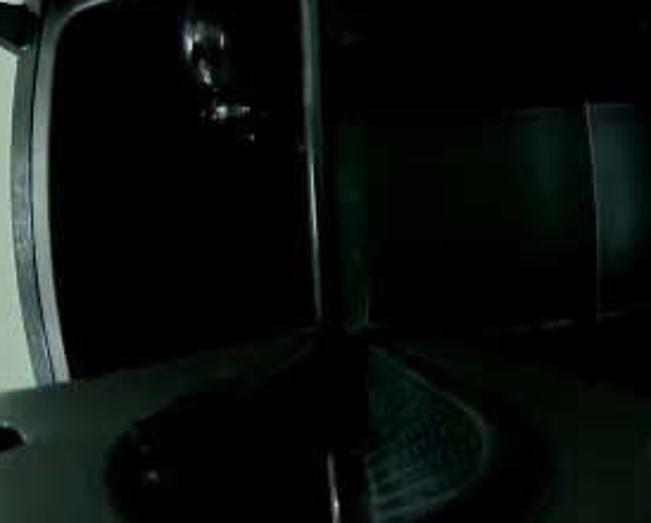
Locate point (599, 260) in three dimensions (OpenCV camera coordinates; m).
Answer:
(0.331, 0.016, 0.381)

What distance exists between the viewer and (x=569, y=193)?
0.371m

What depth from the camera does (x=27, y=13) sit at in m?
0.133

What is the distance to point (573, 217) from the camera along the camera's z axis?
376mm

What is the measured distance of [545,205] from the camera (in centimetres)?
37.9

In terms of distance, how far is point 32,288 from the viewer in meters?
0.166

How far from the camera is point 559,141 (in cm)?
36.0

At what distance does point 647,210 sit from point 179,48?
524 mm

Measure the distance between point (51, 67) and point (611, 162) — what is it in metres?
0.536

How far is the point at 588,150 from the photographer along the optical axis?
356mm

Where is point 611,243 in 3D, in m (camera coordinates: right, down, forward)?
(0.347, -0.002, 0.374)

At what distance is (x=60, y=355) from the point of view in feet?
0.561
